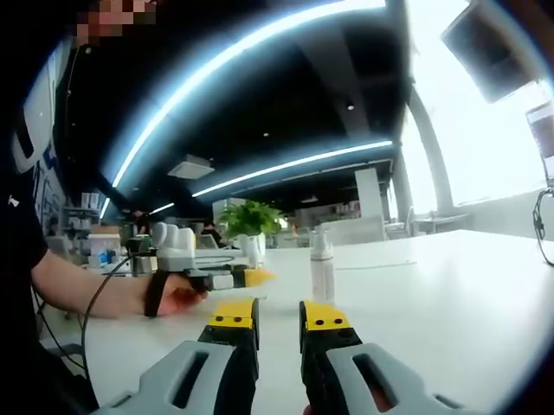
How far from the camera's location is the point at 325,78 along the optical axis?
1.893 metres

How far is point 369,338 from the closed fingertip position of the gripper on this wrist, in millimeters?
112

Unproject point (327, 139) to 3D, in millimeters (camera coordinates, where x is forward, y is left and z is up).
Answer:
(3278, -807, 1418)

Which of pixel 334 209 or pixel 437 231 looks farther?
pixel 334 209

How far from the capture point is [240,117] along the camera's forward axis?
2530 millimetres

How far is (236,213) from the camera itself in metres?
0.939

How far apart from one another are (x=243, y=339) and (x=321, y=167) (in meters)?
4.539

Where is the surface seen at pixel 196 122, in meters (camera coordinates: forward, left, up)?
(2.438, 1.437, 1.461)

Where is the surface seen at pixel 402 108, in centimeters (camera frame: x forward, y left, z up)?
(231.3, -200.2, 180.6)

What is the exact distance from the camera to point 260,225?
942 mm

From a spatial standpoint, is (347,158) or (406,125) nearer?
(406,125)

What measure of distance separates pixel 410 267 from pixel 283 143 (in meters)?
3.321

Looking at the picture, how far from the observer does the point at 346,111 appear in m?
2.516

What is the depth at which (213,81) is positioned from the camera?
1.760 m

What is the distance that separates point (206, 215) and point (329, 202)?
3.609 m

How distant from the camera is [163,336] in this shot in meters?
0.155

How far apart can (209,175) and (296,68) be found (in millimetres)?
3195

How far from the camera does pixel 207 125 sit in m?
2.583

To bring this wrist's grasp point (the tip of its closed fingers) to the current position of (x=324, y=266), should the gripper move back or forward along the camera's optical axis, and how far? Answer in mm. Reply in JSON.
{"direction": "forward", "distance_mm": 121}

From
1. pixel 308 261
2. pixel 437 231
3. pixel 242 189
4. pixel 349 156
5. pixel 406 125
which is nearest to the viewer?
pixel 308 261

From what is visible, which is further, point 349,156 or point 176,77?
point 349,156

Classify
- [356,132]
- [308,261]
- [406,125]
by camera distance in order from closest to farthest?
1. [308,261]
2. [406,125]
3. [356,132]

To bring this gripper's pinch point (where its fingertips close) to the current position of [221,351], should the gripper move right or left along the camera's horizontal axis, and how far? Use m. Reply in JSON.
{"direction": "left", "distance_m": 0.037}

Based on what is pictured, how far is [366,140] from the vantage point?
3273mm

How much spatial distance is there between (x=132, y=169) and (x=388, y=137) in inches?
226.00

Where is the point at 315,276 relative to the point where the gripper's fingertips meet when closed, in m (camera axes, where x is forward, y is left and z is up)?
(0.127, -0.032, -0.036)

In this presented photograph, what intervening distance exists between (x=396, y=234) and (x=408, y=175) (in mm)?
1537
